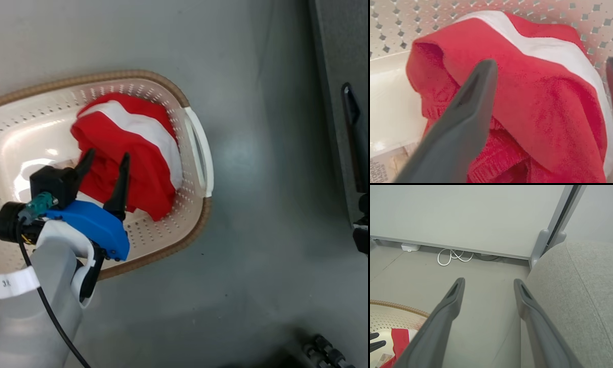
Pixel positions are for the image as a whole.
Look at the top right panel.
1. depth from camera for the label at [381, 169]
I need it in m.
0.261 m
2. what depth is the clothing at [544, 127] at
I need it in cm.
17.7 cm
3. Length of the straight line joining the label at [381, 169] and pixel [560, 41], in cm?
17.1 cm
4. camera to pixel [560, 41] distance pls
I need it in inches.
8.0 in
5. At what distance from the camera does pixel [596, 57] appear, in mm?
216 mm
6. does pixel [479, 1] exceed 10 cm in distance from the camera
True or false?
true
